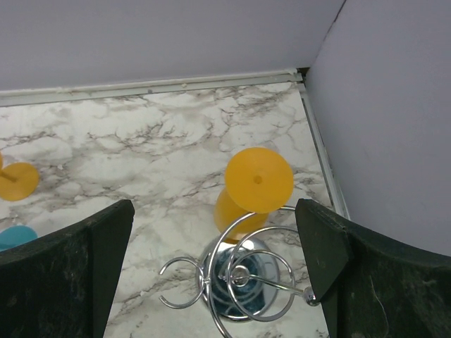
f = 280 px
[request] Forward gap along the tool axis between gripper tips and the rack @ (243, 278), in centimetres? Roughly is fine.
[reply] 7 cm.
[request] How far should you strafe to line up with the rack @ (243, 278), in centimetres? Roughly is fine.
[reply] Right: 4 cm.
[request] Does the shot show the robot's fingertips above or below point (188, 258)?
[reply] Above.
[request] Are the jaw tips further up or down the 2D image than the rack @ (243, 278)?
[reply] Up.
